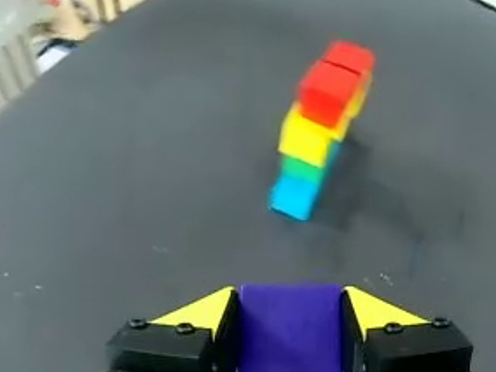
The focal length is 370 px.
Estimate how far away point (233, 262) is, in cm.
27.3
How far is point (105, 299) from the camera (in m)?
0.24
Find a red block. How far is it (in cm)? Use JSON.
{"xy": [329, 84], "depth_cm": 23.2}
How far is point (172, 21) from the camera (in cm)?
45.6
